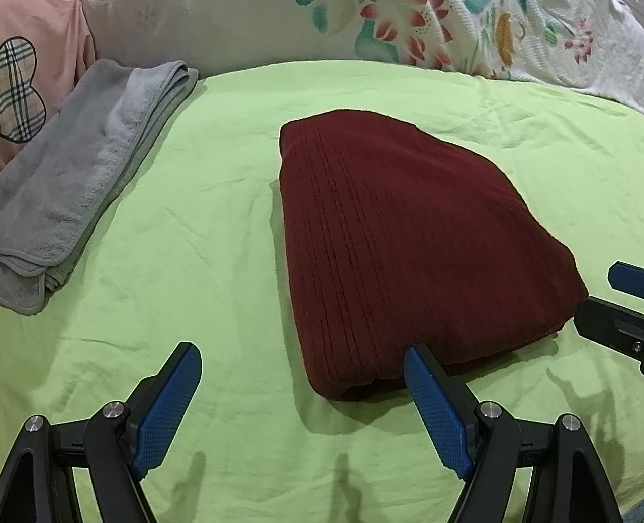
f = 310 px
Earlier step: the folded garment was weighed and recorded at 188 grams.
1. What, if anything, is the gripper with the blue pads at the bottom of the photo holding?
The gripper is not holding anything, although one of its fingers appears close to the dark red fabric.
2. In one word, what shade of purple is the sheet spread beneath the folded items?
Green
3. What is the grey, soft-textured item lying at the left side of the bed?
It appears to be a folded grey towel or similar piece of cloth.
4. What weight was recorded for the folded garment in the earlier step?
The recorded weight of the folded garment was 188 grams.
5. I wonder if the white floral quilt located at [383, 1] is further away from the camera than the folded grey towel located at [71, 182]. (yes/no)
Yes
